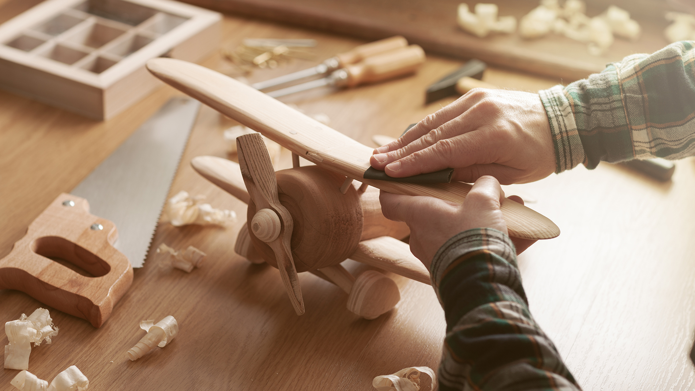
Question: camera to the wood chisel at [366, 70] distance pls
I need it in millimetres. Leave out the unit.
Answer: 1034

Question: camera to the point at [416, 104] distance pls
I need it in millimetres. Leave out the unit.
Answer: 1012

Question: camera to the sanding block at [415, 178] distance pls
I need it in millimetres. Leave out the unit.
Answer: 602

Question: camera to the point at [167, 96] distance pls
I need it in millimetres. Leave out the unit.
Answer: 984

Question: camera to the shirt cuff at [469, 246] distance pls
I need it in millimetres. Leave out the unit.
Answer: 529

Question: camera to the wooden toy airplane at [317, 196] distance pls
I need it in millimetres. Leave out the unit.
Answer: 607

